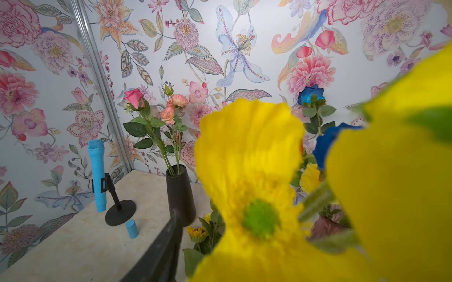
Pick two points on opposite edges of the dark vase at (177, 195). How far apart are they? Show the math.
Real size ~ 8.4 cm
Edges: (168, 198), (192, 193)
Size in the image = sqrt((192 - 168)**2 + (198 - 193)**2) = 25 px
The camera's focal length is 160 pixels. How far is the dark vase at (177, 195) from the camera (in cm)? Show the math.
Distance = focal length * real size / size in the image = 160 * 8.4 / 25 = 53.8 cm
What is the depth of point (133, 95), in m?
0.457
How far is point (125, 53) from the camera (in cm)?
68.0
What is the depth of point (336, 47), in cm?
44.9
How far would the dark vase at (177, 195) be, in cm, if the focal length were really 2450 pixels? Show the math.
Distance = focal length * real size / size in the image = 2450 * 8.4 / 25 = 823.2 cm
